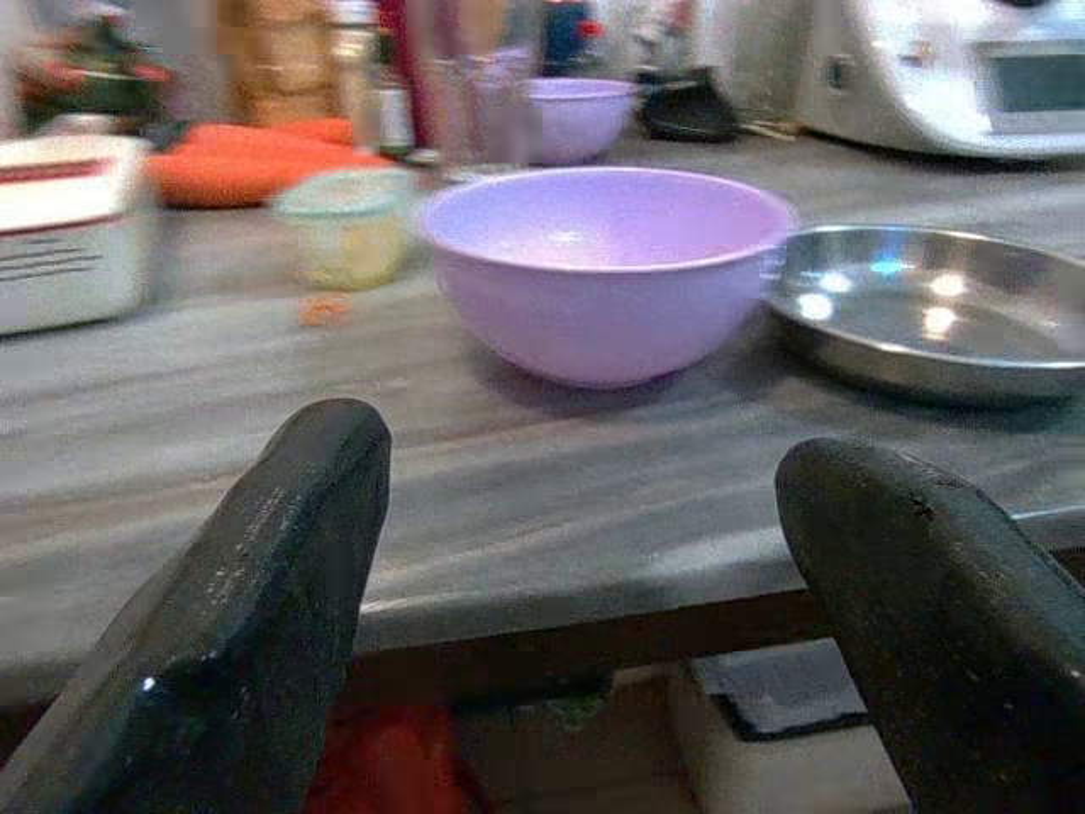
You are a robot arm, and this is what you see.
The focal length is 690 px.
- Range to the lilac bowl seen at (604, 278), in m? Format: JSON
- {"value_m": 0.211}
- What width must the gripper clear to close on the lilac bowl seen at (604, 278), in m? Format: JSON
- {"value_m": 0.115}
- From the camera, how far is the metal dish, in m? Format: JSON
- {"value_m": 0.315}
